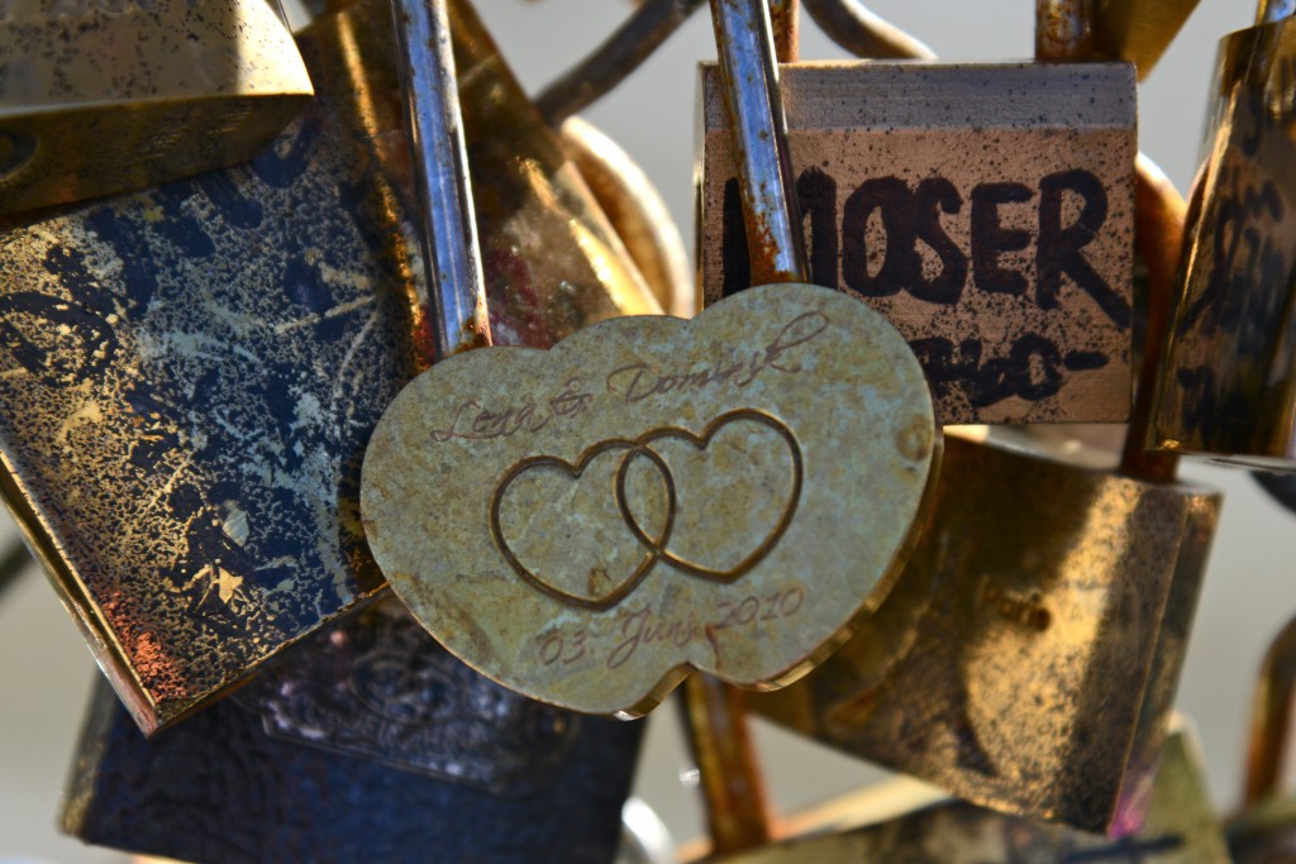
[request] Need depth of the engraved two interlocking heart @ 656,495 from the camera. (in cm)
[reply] About 19.3 cm.
